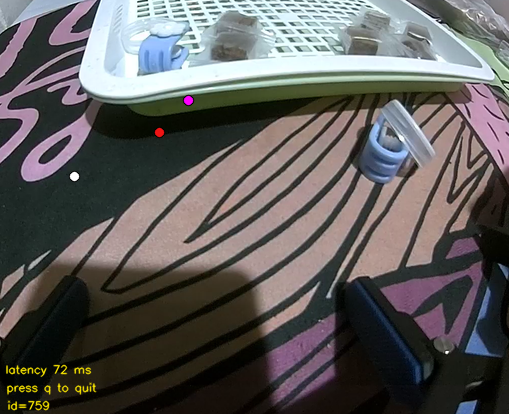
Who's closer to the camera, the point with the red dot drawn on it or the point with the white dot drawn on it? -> point with the white dot drawn on it
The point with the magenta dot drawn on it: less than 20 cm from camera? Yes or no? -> Yes.
